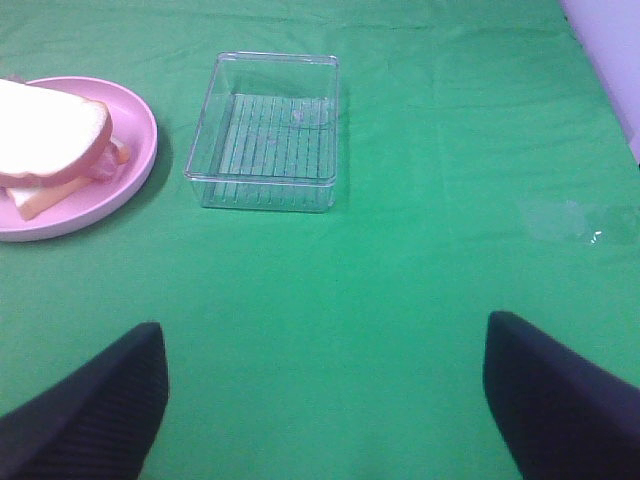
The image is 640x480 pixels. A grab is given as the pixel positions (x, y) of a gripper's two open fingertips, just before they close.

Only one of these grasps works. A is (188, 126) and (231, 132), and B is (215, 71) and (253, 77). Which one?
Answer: A

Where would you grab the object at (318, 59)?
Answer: [[192, 123], [228, 128]]

